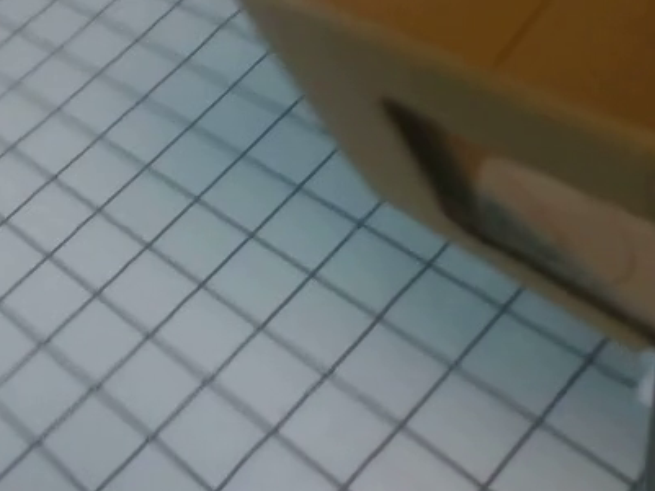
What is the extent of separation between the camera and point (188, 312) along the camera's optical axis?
52.6 centimetres

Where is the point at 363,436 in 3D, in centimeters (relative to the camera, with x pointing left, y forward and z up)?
(-1.7, 45.5, -8.8)

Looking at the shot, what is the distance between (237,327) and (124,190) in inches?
5.29

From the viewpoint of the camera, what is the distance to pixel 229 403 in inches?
19.12

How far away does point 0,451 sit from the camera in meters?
0.505

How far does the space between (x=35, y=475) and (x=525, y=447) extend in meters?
0.239

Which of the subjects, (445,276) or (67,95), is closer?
(445,276)

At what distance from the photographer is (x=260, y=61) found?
631 millimetres

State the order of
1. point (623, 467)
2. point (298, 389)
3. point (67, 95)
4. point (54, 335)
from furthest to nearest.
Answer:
point (67, 95) > point (54, 335) > point (298, 389) > point (623, 467)

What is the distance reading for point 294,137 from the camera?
582mm

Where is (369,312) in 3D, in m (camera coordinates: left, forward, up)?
(-0.021, 0.495, -0.034)

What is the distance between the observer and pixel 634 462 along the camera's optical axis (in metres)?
0.414

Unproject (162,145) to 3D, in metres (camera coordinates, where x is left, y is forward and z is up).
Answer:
(0.101, 0.608, 0.061)

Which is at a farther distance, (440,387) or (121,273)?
(121,273)

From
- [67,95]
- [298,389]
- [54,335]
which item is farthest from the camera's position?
[67,95]

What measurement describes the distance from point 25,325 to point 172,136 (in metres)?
0.146

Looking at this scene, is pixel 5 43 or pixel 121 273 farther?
pixel 5 43

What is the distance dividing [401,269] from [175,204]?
0.487ft

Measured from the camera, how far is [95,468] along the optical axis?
48.4 centimetres

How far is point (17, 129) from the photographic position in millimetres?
654

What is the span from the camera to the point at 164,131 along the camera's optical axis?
615 millimetres

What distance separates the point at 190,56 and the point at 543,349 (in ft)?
1.063

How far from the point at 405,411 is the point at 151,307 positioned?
15.9 cm
